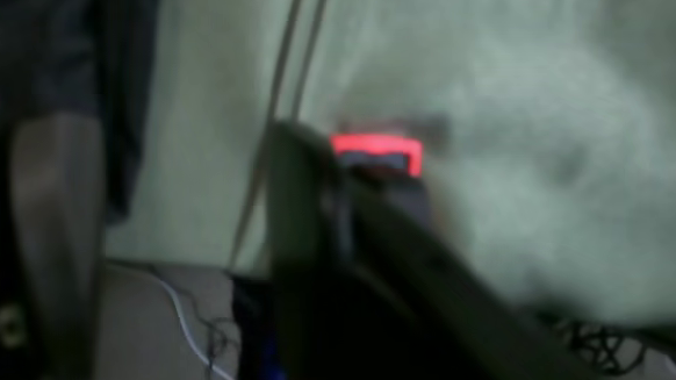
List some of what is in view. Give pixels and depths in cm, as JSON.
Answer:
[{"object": "red-orange clamp", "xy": [379, 152], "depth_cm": 19.3}, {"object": "table", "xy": [539, 29], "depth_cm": 21.2}]

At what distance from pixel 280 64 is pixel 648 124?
0.121m

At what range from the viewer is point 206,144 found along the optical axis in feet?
0.580

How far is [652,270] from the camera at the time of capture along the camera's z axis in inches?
9.33

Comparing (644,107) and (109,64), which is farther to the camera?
(644,107)

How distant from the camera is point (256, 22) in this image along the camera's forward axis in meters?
0.179

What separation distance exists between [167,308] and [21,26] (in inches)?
31.87

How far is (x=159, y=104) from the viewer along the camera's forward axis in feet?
0.559

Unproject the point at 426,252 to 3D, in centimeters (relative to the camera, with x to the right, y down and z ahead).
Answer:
(1.0, 0.8, 8.5)

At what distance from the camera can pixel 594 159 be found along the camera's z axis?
223 millimetres

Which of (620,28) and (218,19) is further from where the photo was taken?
(620,28)

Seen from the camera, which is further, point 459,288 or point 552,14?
point 552,14

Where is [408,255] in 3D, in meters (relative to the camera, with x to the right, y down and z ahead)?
(0.008, 0.008, 0.084)

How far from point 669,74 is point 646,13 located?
0.021 m

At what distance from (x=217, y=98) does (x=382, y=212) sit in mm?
97

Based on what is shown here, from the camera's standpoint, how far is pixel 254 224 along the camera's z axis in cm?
18.5

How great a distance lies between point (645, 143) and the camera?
0.229 metres

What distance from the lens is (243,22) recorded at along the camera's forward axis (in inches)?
6.98
